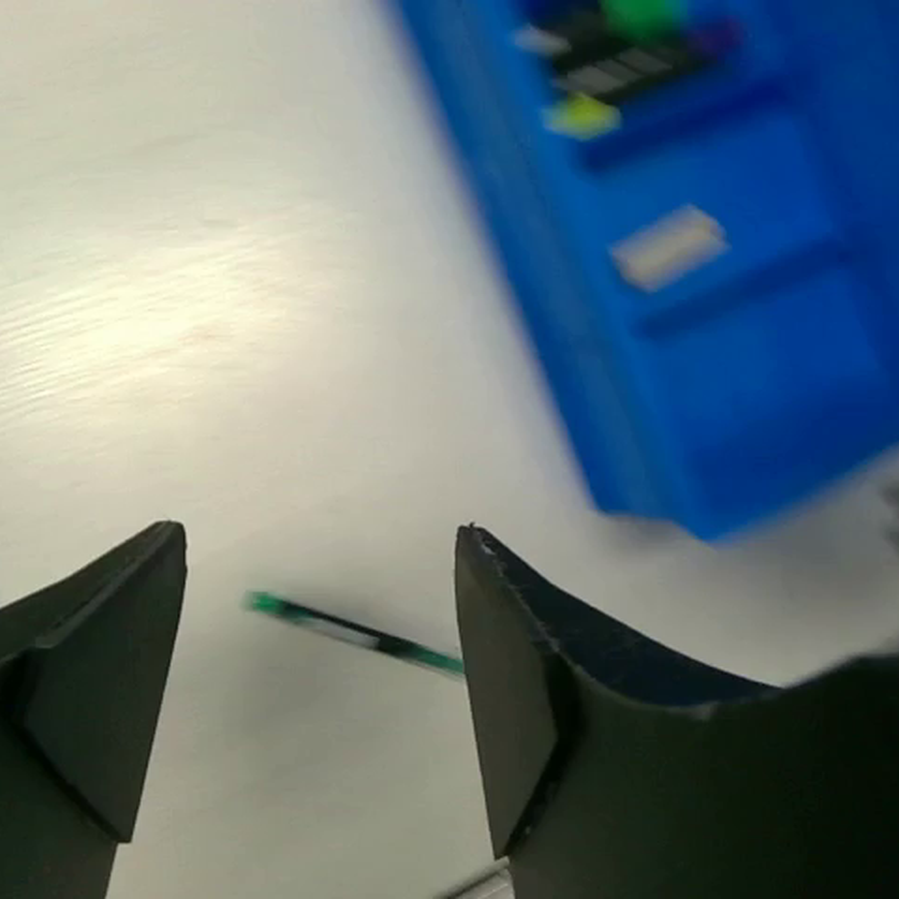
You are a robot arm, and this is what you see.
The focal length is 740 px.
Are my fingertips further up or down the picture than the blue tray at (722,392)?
The fingertips are further down in the picture.
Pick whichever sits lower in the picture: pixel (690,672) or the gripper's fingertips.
In the picture, pixel (690,672) appears lower than the gripper's fingertips.
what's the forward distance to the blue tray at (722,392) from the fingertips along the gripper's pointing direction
18.2 cm along the approach axis.
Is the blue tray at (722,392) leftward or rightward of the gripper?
right
